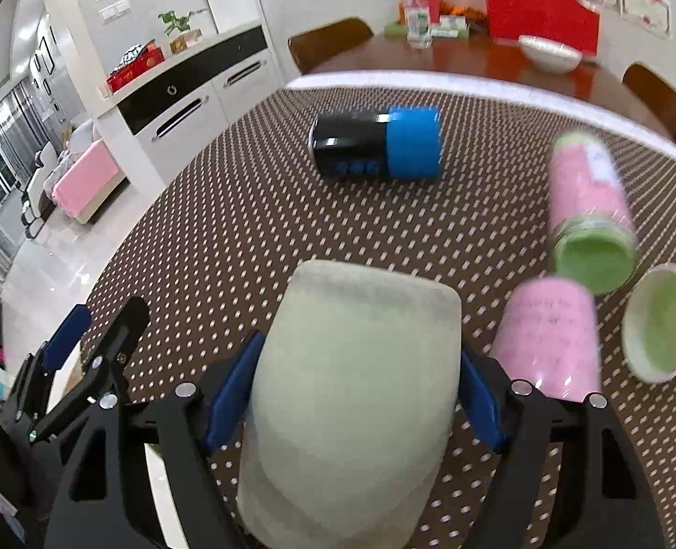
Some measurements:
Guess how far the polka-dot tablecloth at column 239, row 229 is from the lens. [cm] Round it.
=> approximately 27 centimetres
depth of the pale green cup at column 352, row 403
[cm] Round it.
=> approximately 8 centimetres
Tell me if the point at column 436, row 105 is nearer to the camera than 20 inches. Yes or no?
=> yes
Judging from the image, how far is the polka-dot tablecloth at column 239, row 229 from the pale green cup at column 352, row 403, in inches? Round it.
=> approximately 9 inches
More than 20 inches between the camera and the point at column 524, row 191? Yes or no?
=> no
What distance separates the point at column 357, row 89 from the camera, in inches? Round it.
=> approximately 16 inches
